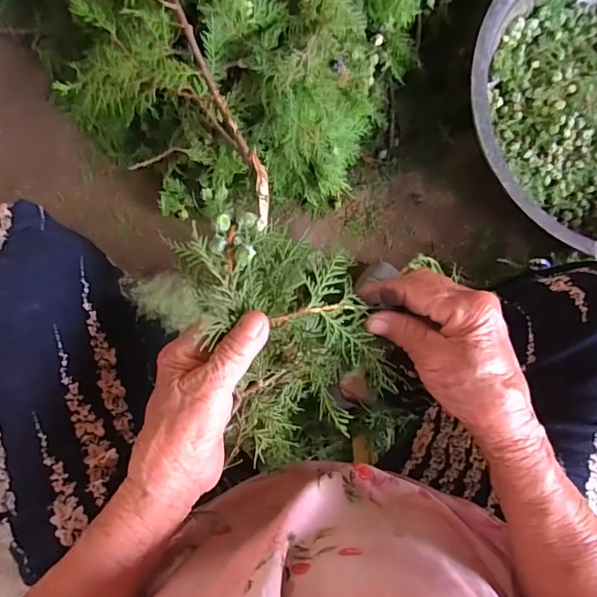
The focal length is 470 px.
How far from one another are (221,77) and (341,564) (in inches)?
23.99

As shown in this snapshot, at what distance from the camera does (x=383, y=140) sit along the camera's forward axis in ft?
2.478

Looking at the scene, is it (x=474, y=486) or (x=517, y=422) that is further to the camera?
(x=474, y=486)

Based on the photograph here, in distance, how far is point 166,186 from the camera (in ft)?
2.394

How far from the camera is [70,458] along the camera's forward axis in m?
0.317

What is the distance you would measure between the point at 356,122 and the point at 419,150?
0.130 m

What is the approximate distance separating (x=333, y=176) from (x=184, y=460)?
0.518m

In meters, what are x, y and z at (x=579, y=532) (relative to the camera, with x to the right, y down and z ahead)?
(0.170, 0.142, 0.262)

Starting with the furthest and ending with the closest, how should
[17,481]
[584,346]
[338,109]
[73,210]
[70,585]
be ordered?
[73,210]
[338,109]
[584,346]
[17,481]
[70,585]

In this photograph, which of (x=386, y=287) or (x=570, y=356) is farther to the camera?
(x=570, y=356)

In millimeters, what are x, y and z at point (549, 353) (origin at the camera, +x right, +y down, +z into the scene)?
(205, 47, 372)

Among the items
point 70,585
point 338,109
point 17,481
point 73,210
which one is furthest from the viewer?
point 73,210

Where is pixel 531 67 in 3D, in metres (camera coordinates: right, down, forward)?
(0.345, -0.332, 0.724)

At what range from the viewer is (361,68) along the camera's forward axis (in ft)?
2.241

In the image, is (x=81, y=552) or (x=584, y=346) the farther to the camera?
(x=584, y=346)

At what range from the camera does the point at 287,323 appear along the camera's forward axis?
0.304 meters

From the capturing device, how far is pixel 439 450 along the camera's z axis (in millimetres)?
410

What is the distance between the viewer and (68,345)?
331mm

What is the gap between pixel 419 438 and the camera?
43.8 centimetres

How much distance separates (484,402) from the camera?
0.269m

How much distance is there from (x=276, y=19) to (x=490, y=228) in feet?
1.397

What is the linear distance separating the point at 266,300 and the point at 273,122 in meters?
0.412

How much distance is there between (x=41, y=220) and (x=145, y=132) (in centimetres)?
43.4
